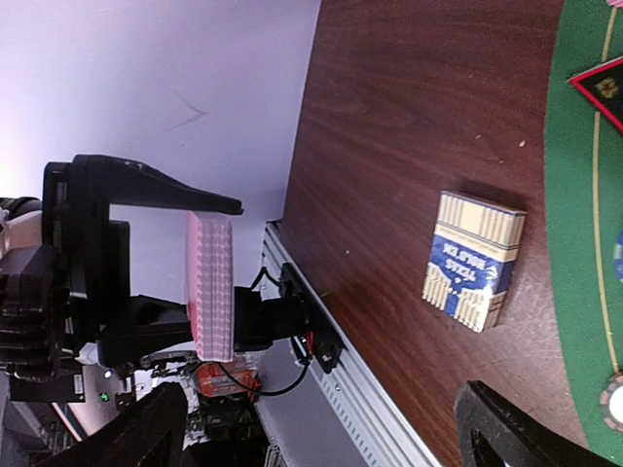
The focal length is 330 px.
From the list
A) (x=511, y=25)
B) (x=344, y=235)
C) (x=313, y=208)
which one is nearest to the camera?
(x=511, y=25)

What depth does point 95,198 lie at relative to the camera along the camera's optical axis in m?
0.13

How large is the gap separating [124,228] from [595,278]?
28.6 centimetres

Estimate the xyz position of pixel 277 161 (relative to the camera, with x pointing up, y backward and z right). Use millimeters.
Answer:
(127, -590, -70)

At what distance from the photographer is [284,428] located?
65.0 cm

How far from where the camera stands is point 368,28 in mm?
329

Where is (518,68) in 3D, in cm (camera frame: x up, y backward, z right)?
(11.4, -18.3, 14.2)

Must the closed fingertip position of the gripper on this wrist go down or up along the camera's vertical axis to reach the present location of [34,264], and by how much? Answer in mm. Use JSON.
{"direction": "up", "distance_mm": 44}

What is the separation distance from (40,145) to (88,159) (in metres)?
0.44

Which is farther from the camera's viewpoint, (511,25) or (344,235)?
(344,235)

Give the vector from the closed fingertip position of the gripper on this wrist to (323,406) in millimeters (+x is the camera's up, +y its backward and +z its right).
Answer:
(-221, -379, 10)

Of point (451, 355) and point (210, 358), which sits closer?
point (210, 358)

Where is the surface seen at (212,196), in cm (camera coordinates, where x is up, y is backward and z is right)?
(1.7, -15.8, -5.1)

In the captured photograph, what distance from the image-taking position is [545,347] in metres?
0.18

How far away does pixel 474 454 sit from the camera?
3.08 inches

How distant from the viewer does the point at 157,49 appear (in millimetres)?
407

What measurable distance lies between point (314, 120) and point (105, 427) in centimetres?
45.1

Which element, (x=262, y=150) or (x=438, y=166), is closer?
(x=438, y=166)

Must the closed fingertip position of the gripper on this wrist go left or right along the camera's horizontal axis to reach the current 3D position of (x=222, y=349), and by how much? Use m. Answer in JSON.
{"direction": "left", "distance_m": 0.042}

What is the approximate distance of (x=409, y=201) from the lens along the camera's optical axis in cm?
30.1

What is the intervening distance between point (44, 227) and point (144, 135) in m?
0.41

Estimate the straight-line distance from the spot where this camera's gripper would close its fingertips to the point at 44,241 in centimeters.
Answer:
14.7

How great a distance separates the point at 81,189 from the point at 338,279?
1.109ft

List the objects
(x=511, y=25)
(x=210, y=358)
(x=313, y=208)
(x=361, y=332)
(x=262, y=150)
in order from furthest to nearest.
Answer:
(x=262, y=150), (x=313, y=208), (x=361, y=332), (x=511, y=25), (x=210, y=358)

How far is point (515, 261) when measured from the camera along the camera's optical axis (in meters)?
0.20

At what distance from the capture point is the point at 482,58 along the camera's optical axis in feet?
0.69

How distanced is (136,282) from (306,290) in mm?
366
